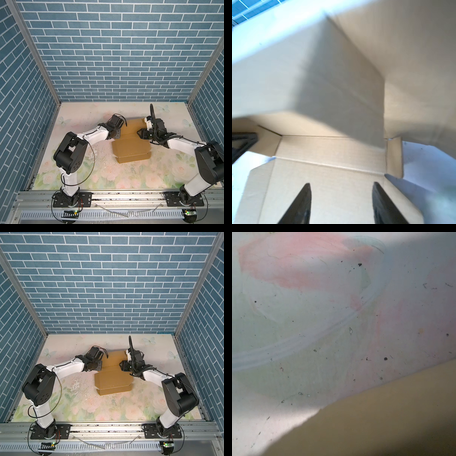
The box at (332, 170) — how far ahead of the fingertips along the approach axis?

7 cm

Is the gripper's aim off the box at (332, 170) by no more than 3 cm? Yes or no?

no

